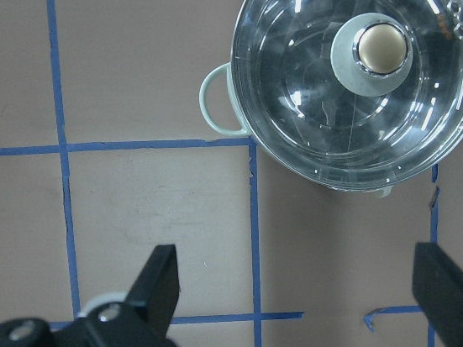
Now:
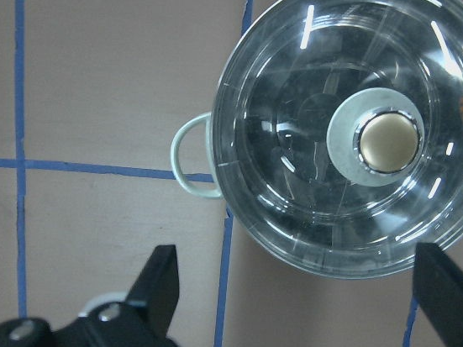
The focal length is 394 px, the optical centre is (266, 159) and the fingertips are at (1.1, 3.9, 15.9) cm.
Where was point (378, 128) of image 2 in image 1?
[371, 36]
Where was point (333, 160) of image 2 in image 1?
[339, 78]
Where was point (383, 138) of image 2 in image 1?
[376, 43]
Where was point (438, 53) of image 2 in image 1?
out of view
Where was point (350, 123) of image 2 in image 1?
[348, 43]
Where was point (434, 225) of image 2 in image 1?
[436, 136]
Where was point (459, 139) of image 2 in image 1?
[445, 54]
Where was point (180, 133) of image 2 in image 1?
[205, 81]
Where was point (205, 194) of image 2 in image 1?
[233, 133]
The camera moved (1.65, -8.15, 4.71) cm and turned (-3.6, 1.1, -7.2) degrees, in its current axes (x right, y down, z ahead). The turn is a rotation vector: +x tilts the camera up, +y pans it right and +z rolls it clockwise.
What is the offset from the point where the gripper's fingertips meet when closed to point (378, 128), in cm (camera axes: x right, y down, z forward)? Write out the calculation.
In image 1: (371, 36)
Lens distortion: small
Corrected for the turn = (371, 36) rotated by (3.6, -1.1, 7.2) degrees = (381, 23)
Shift in y = 23 - 128 = -105 px
Pixels from centre = 23 - 159 = -136 px
Depth = (focal length × move down - pixels from centre × move ahead) / shift = (394 × (-8.15) - (-136) × 4.71) / (-105) = (-3211.1 - (-640.56)) / (-105) = -2570.54 / (-105) = 24.5 cm
Right of the camera = (x - centre x) × depth / focal length = (378 - 266) × 24.5 / 394 = 7.0 cm
Down from the camera = (y - centre y) × depth / focal length = (128 - 159) × 24.5 / 394 = -1.9 cm
From the fingertips = (right, down, depth) - fingertips = (7.0, -1.9, 24.5) - (1.1, 3.9, 15.9) = (5.9, -5.8, 8.6) cm
Between the fingers? no
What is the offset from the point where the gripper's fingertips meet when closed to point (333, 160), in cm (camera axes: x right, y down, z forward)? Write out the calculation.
In image 1: (339, 78)
Lens distortion: small
Corrected for the turn = (339, 78) rotated by (3.6, -1.1, 7.2) degrees = (343, 62)
Shift in y = 62 - 160 = -98 px
Pixels from centre = 62 - 159 = -97 px
Depth = (focal length × move down - pixels from centre × move ahead) / shift = (394 × (-8.15) - (-97) × 4.71) / (-98) = (-3211.1 - (-456.87)) / (-98) = -2754.23 / (-98) = 28.1 cm
Right of the camera = (x - centre x) × depth / focal length = (333 - 266) × 28.1 / 394 = 4.8 cm
Down from the camera = (y - centre y) × depth / focal length = (160 - 159) × 28.1 / 394 = 0.1 cm
From the fingertips = (right, down, depth) - fingertips = (4.8, 0.1, 28.1) - (1.1, 3.9, 15.9) = (3.7, -3.8, 12.2) cm
Between the fingers? no
